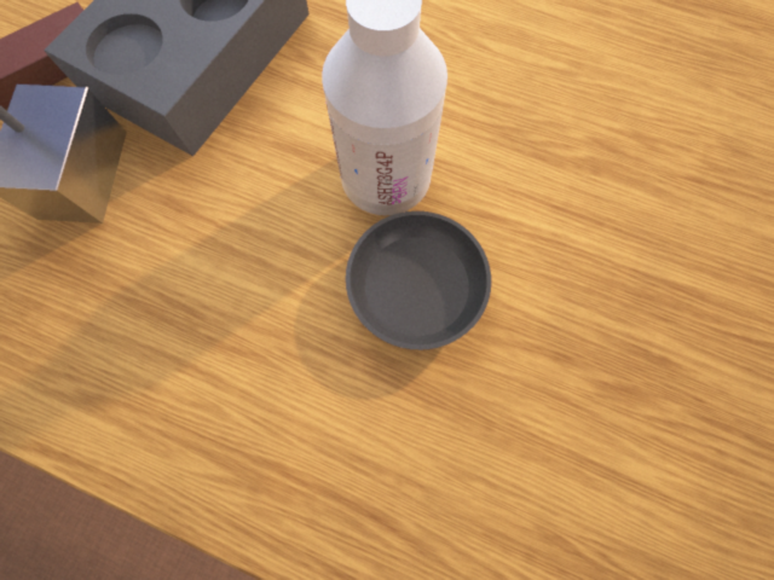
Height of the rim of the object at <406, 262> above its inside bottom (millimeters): 16
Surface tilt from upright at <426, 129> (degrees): 0
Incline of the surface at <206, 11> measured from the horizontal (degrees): 1
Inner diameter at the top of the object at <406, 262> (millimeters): 79
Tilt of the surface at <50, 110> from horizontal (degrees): 0
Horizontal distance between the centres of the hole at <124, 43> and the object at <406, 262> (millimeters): 235
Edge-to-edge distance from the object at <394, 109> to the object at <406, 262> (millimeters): 9
